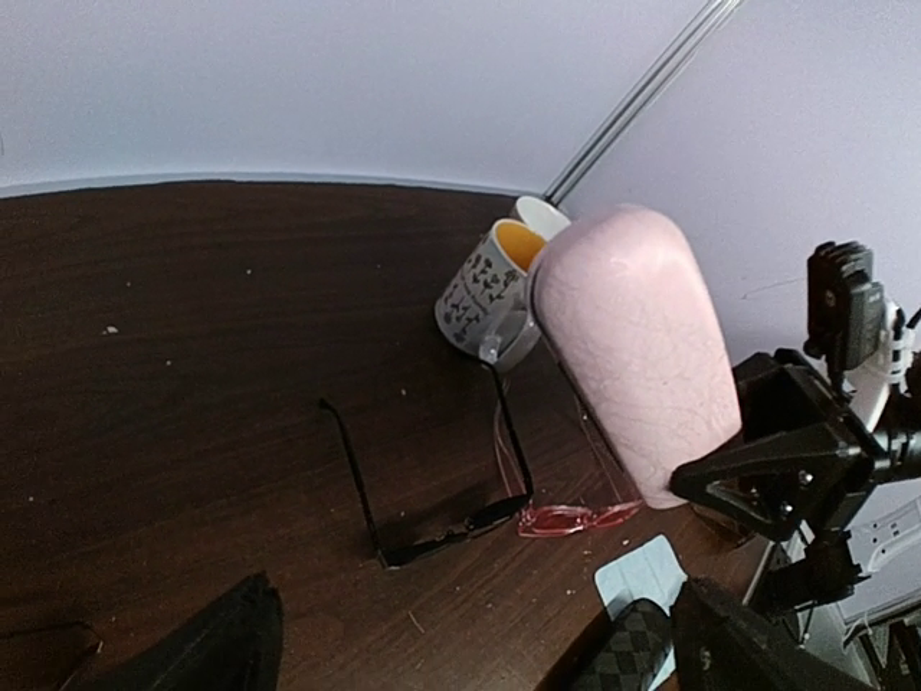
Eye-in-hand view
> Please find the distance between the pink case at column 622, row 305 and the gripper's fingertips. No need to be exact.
10 cm
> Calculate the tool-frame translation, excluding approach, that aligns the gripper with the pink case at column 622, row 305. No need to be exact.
right 5 cm; up 4 cm
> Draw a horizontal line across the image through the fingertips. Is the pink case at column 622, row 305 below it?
no
